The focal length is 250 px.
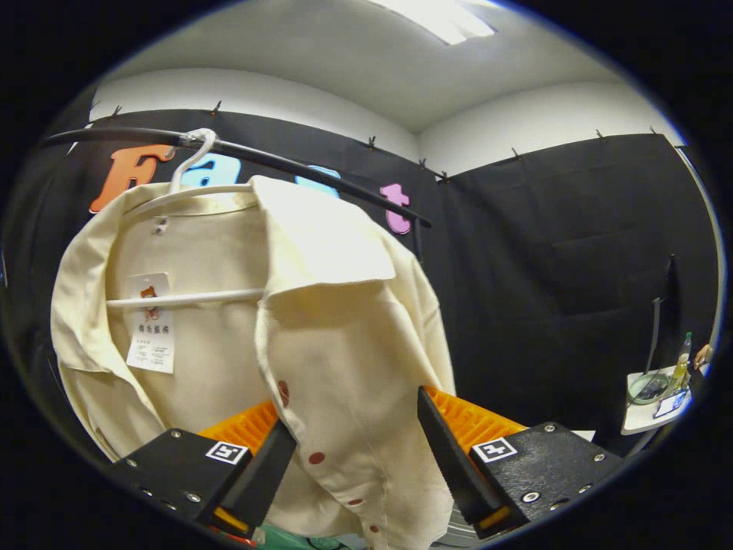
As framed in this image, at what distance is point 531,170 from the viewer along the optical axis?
1.138 m

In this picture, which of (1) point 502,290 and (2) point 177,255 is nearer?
(2) point 177,255

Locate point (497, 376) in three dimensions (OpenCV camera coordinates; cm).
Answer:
(78.1, 67.5, 118.2)

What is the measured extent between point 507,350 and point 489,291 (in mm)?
410

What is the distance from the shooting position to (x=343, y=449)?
0.137 meters

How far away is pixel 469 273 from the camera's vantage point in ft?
4.524

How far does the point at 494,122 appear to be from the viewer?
157.6 centimetres

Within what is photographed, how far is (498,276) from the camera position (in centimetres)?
128.0

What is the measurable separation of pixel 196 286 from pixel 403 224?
107.9 cm

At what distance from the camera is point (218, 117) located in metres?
0.704

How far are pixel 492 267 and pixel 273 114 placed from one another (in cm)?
192.5

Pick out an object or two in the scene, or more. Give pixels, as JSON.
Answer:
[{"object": "small tabletop", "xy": [654, 409]}]

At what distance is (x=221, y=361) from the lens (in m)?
0.155

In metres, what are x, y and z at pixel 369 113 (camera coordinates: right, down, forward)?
(0.053, -1.863, 1.979)

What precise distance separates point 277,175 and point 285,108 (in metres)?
1.224

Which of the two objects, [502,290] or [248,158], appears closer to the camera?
[248,158]

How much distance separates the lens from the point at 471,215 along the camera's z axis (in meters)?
1.423

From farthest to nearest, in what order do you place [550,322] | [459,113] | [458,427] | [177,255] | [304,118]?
1. [459,113]
2. [304,118]
3. [550,322]
4. [177,255]
5. [458,427]
